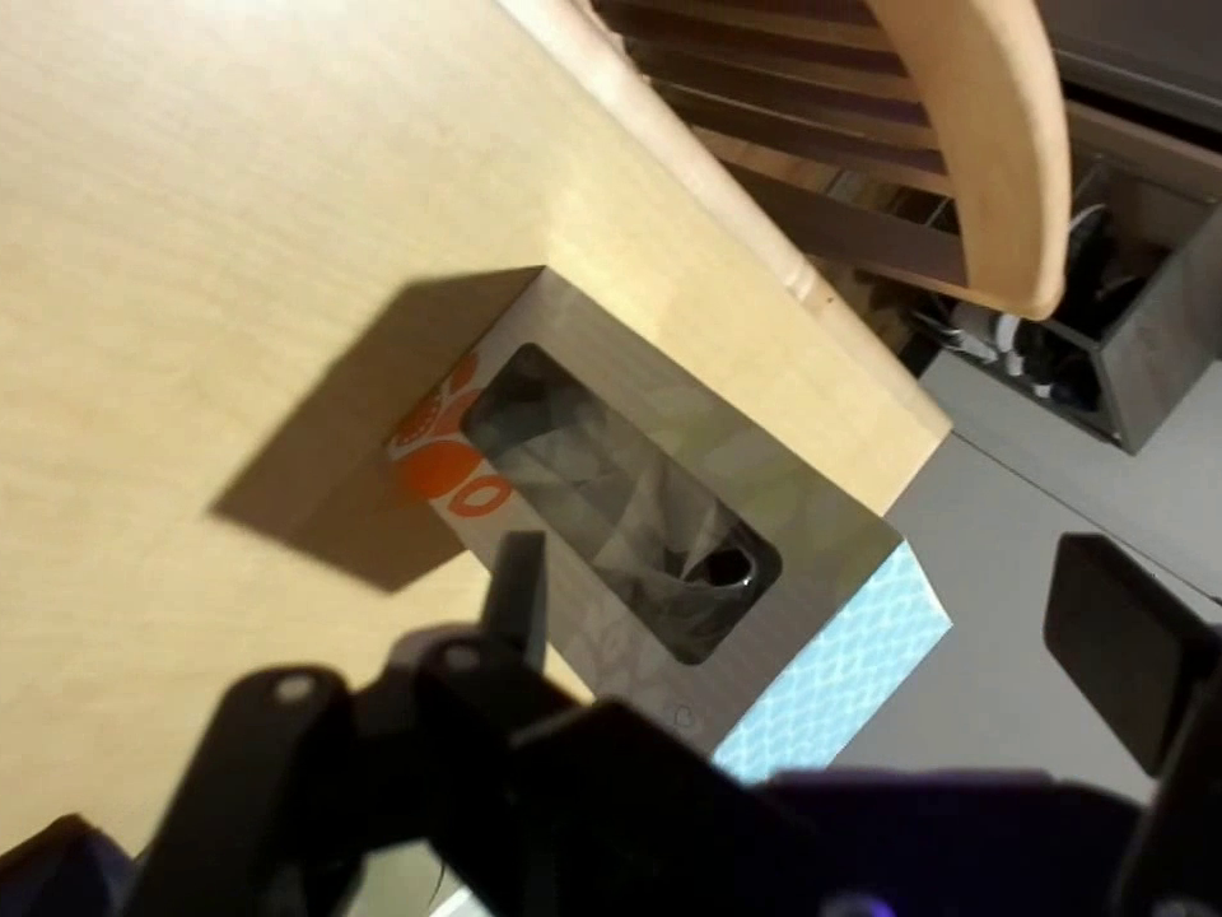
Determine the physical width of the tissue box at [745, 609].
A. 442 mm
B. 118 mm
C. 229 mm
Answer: B
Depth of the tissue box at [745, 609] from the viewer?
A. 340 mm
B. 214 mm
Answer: A
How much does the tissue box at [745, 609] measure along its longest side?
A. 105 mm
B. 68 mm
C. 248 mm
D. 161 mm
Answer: C
